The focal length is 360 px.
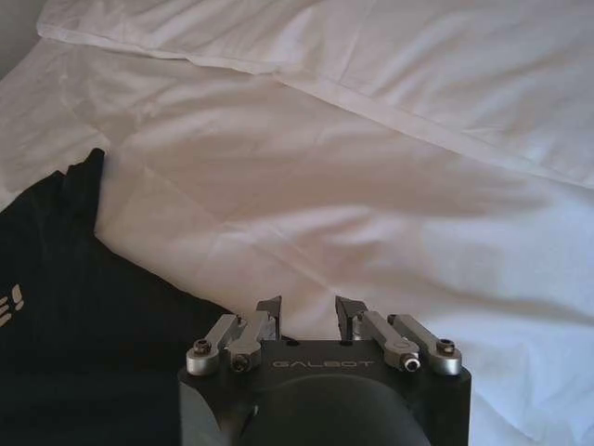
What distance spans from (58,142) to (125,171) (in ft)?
0.86

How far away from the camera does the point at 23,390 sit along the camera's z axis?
0.38 metres

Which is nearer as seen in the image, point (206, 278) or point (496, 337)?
point (496, 337)

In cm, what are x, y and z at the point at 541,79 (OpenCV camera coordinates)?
(18.5, -10.9, 26.8)

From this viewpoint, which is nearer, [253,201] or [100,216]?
[253,201]

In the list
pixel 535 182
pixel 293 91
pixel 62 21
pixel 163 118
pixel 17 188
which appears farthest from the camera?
pixel 62 21

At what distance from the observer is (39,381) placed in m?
0.38

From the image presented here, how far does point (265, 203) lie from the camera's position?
14.84 inches

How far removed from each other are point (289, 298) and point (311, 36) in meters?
0.28

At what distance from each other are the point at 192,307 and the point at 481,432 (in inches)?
9.77

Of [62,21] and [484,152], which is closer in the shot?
[484,152]

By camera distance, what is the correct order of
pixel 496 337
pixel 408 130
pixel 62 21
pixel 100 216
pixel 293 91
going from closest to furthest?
pixel 496 337 → pixel 408 130 → pixel 293 91 → pixel 100 216 → pixel 62 21

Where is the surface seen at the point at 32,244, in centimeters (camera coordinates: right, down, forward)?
(-38.5, 2.8, 53.1)

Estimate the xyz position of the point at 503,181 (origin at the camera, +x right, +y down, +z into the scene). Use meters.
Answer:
(0.166, -0.035, 0.285)

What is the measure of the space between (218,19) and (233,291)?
0.44 meters

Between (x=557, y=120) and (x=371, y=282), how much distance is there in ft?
0.58

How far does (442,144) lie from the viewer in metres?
0.32

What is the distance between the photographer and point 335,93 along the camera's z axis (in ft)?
1.23

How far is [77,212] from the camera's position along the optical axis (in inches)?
20.59

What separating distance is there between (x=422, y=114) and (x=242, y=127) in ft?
0.77

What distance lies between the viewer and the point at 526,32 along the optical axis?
0.914 ft

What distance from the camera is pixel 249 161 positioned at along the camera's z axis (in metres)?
0.43

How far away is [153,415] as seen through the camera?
0.31 m
